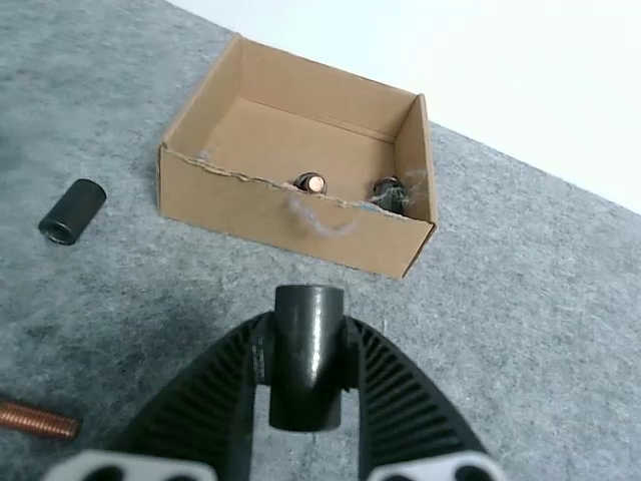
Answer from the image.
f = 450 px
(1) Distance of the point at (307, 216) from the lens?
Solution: 245 mm
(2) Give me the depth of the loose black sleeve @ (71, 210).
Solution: 228 mm
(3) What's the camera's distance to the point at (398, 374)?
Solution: 103 mm
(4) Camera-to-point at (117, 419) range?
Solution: 181 mm
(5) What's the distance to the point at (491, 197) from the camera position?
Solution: 374 mm
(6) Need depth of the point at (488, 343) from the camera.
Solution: 263 mm
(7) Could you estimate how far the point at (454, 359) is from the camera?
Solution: 248 mm
